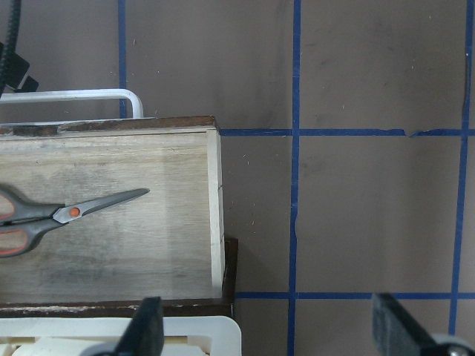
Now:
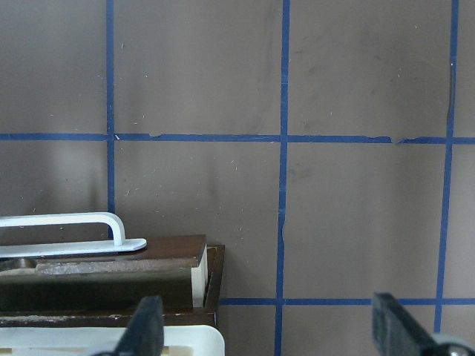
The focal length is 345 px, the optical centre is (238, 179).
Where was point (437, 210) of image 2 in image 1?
[452, 203]
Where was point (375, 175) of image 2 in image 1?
[388, 168]
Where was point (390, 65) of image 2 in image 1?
[403, 57]
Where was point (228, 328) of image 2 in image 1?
[242, 320]
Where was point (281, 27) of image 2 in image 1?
[293, 20]
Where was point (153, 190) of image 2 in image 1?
hidden
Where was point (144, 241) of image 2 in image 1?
moved
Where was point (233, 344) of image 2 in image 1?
[247, 336]
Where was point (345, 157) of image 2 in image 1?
[358, 150]
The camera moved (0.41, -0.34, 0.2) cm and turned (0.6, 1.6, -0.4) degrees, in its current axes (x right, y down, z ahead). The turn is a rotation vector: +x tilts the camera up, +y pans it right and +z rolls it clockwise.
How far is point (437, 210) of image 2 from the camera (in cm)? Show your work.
In image 1: (452, 203)
Lens distortion: small
With the camera's turn undone = (452, 203) rotated by (-0.6, -1.6, 0.4) degrees = (439, 208)
Shift in x = 439 − 437 = 2 px, too small to triangulate
Depth by eye ≈ 50.0 cm
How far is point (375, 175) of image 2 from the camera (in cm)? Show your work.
In image 1: (388, 168)
Lens distortion: small
With the camera's turn undone = (388, 168) rotated by (-0.6, -1.6, 0.4) degrees = (377, 173)
Shift in x = 377 − 375 = 2 px, too small to triangulate
Depth by eye ≈ 49.4 cm
